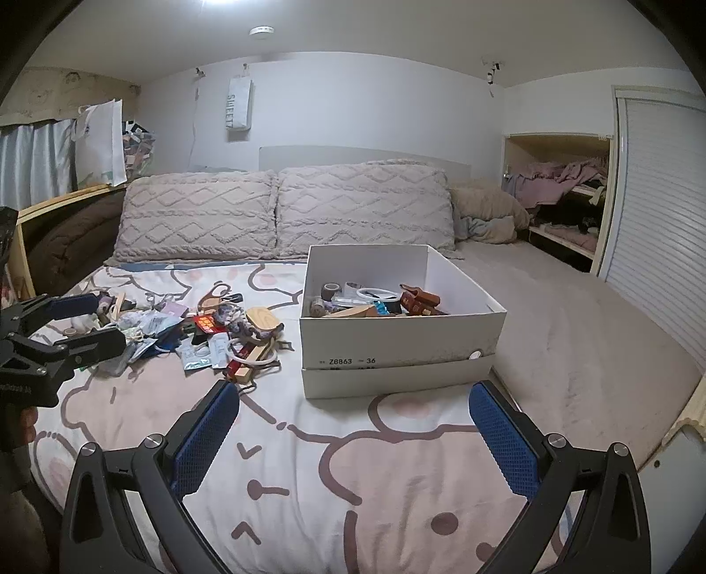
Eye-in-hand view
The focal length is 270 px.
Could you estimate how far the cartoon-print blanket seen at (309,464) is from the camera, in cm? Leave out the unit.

23.4

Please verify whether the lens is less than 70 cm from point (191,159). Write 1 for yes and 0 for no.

0

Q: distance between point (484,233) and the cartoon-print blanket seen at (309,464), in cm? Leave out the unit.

120.1

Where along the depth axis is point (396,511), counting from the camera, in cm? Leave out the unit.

18.8

